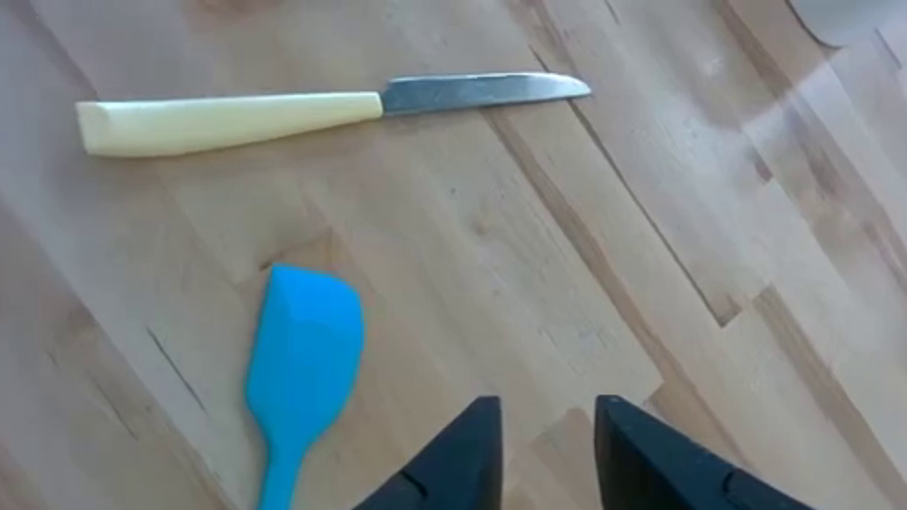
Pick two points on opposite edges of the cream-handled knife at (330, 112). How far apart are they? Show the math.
Actual span ≈ 21.5 cm
Opposite edges: (80, 132), (589, 92)
Span in the image = √((589 - 80)² + (132 - 92)²) = 511 px
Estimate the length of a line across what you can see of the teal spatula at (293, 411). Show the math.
Actual span ≈ 3.2 cm
Opposite edges: (247, 401), (334, 420)
Span in the image = √((334 - 247)² + (420 - 401)²) = 89 px
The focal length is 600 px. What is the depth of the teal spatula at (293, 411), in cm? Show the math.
Depth = focal length × actual span / span in the image = 600 × 3.2 / 89 = 21.6 cm
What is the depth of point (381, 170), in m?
0.254
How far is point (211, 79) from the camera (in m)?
0.236
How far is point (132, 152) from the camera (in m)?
0.214
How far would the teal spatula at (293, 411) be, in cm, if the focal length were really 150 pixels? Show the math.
Depth = focal length × actual span / span in the image = 150 × 3.2 / 89 = 5.4 cm
